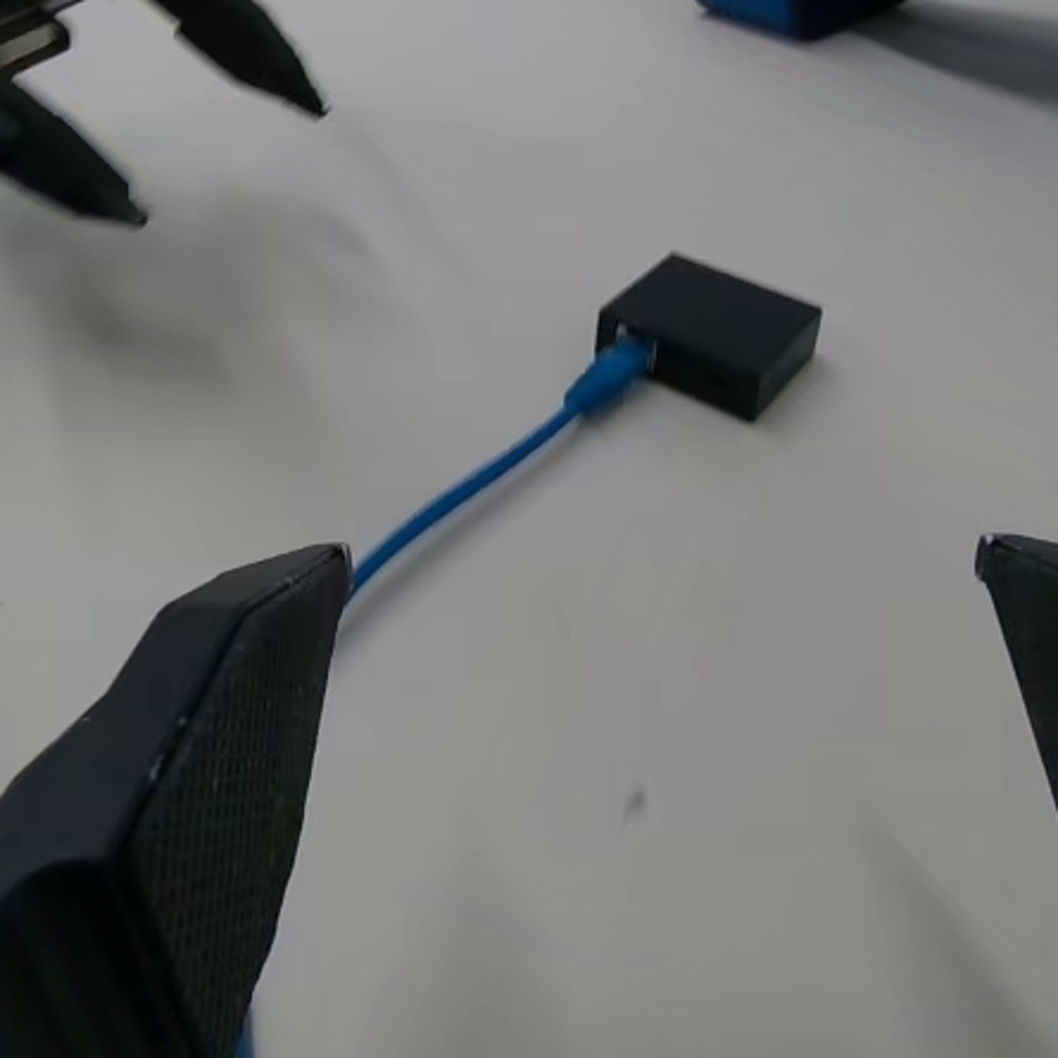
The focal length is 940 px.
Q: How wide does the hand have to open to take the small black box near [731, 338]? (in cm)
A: 6 cm
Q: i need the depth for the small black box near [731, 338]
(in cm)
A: 27 cm
